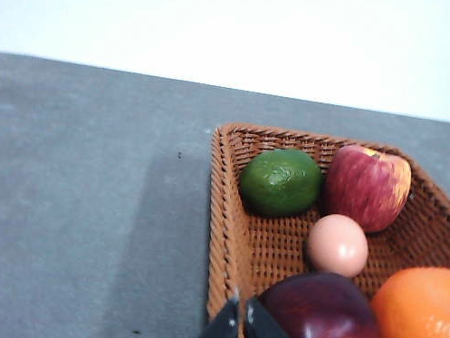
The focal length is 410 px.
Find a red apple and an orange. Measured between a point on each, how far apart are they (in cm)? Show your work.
Red apple: at (368, 181), depth ≈ 33.3 cm
Orange: at (448, 331), depth ≈ 20.7 cm
Gap across the image ≈ 8.4 cm
Depth gap = 33.3 - 20.7 = 12.6 cm
Total distance = √(gap across the image² + depth gap²) = √(8.4² + 12.6²) = 15.1 cm
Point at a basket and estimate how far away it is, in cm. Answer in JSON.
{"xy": [255, 249], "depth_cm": 32.5}
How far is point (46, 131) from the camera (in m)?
0.454
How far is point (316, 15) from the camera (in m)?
0.649
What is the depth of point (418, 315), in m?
0.216
